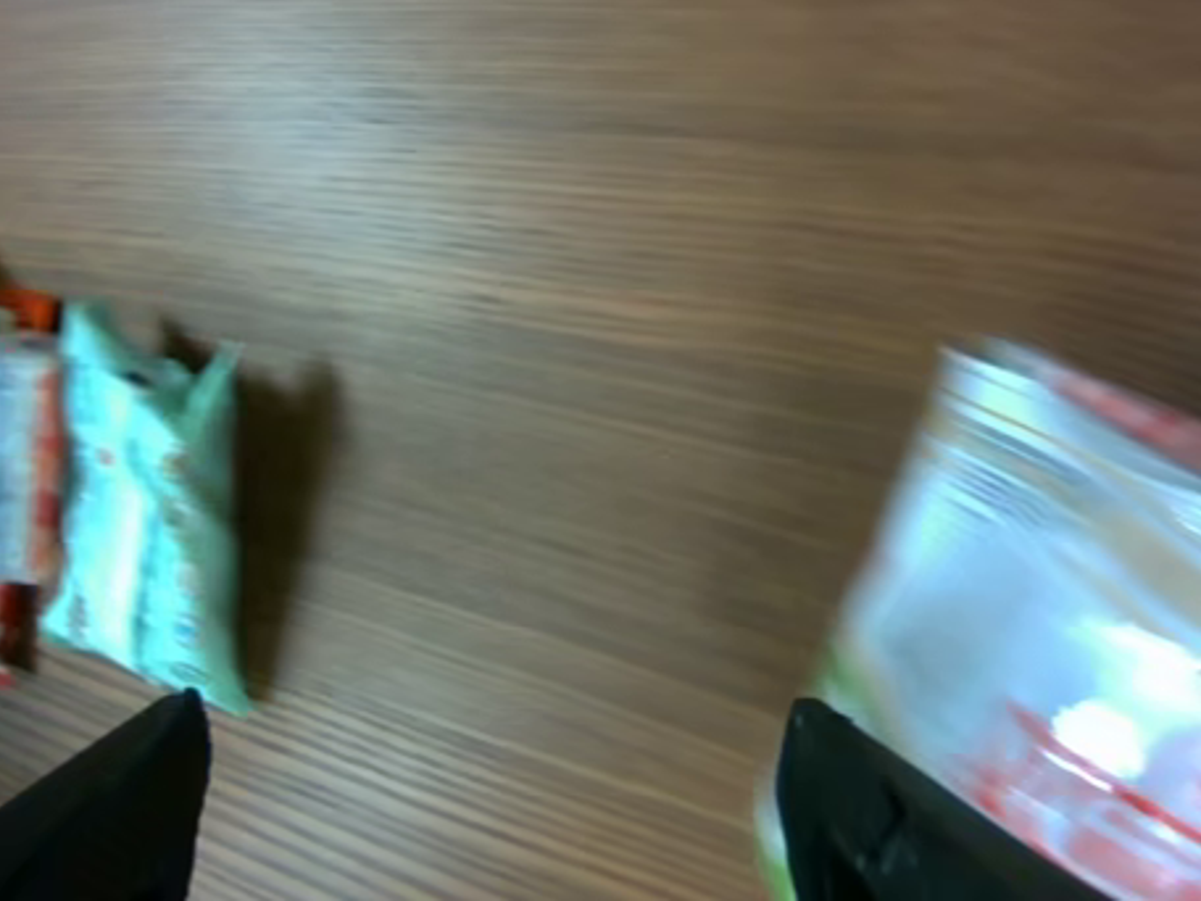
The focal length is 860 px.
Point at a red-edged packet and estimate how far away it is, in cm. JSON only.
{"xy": [6, 385], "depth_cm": 25.5}
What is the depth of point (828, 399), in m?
0.20
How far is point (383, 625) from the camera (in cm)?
26.0
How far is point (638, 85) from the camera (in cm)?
21.3
